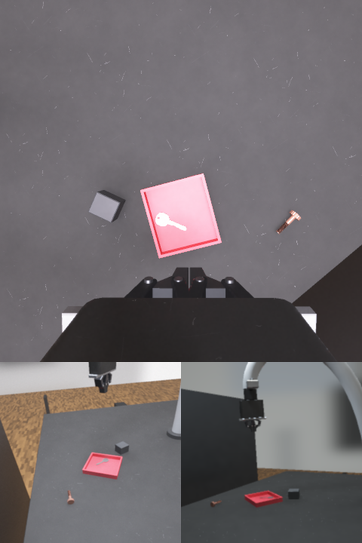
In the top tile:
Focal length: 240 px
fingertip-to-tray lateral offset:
0.8 cm to the left
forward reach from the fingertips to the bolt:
24.8 cm
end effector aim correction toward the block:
13.0 cm to the left, 0.7 cm up
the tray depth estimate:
40.5 cm
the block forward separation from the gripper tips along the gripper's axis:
23.6 cm
